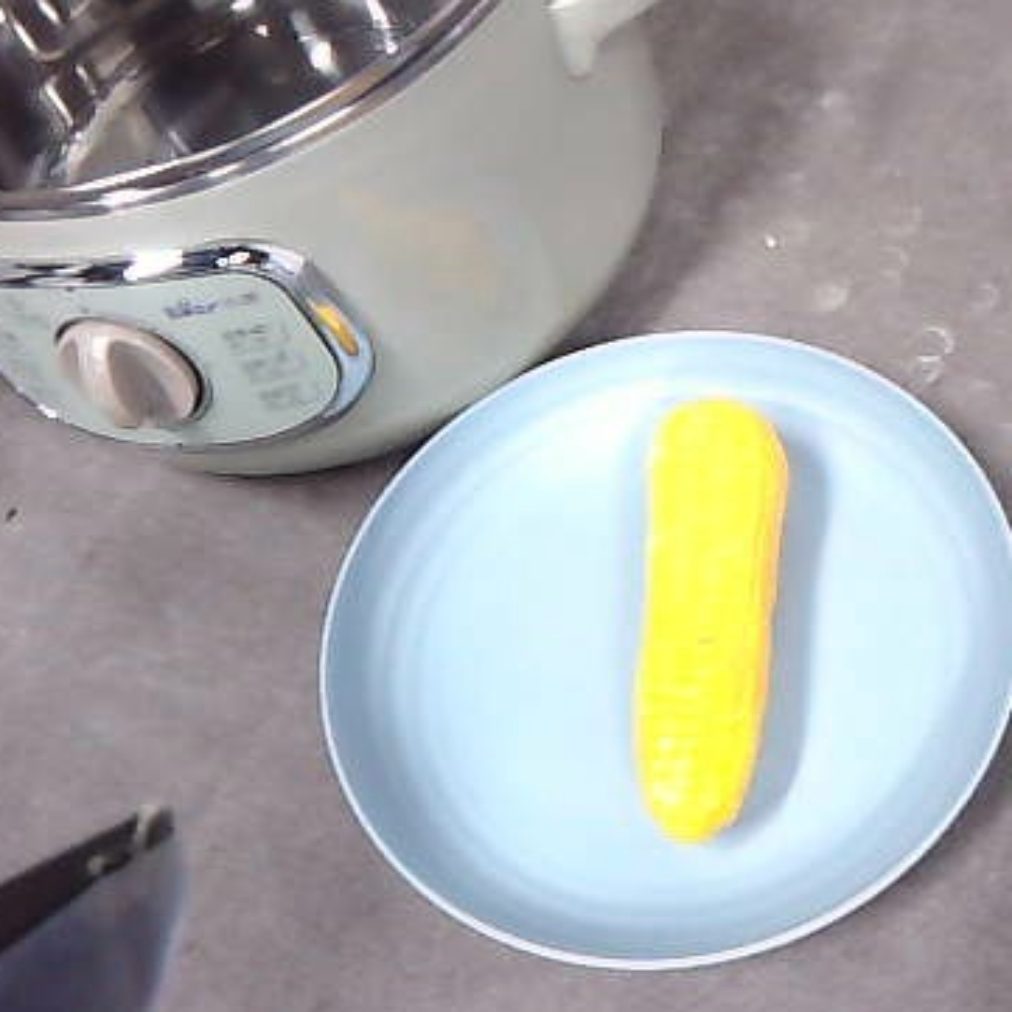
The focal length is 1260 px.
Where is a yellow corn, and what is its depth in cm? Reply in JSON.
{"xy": [716, 483], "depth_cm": 35.6}
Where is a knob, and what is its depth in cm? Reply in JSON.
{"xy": [133, 377], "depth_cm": 35.4}
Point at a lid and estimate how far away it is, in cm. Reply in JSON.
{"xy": [1, 71], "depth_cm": 43.1}
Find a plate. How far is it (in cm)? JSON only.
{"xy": [480, 643], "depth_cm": 38.4}
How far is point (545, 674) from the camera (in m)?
0.375
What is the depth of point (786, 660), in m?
0.361
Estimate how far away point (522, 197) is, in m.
0.366
